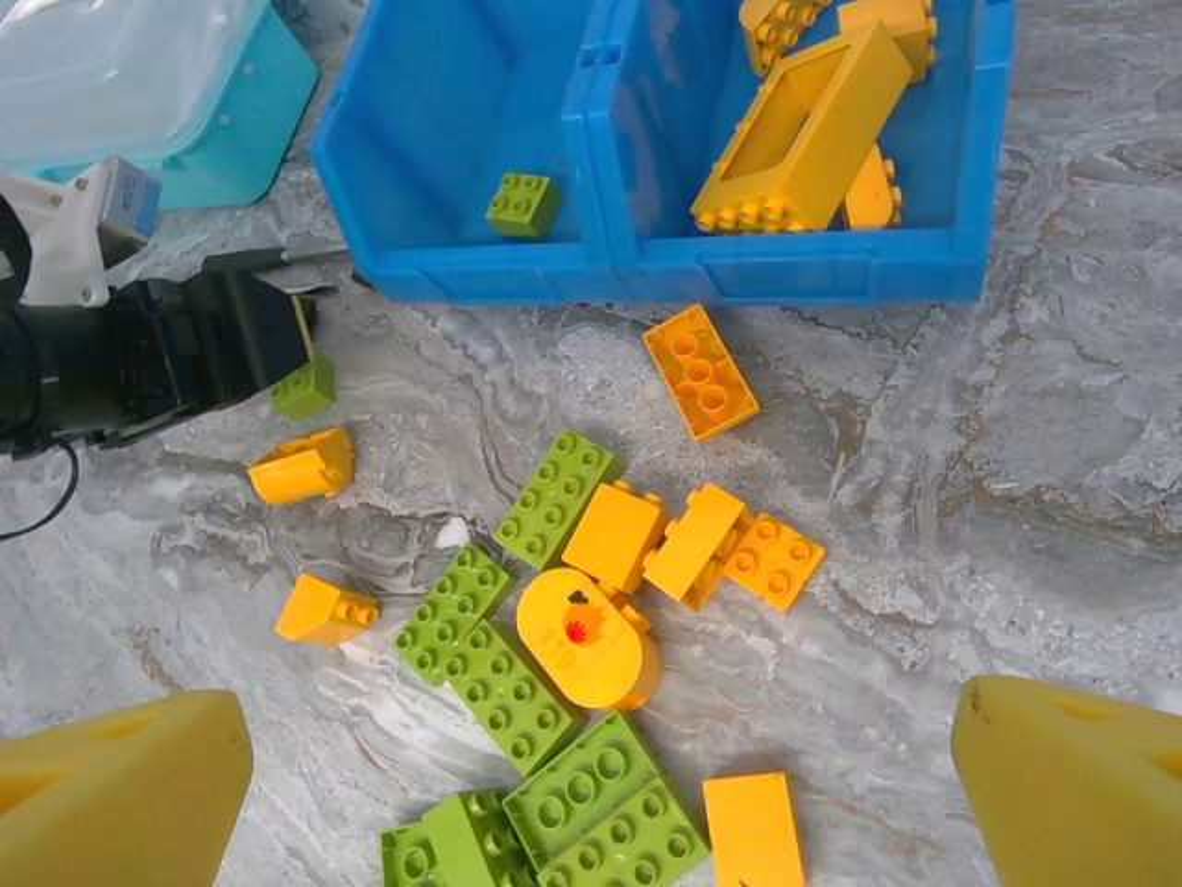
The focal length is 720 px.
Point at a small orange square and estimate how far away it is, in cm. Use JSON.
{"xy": [621, 525], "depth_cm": 31.0}
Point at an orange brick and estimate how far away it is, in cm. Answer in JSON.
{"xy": [708, 387], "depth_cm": 32.7}
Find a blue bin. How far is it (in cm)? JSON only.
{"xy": [610, 97], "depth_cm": 29.0}
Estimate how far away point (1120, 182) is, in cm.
31.4
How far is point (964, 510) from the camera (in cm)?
28.9
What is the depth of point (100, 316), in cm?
30.9
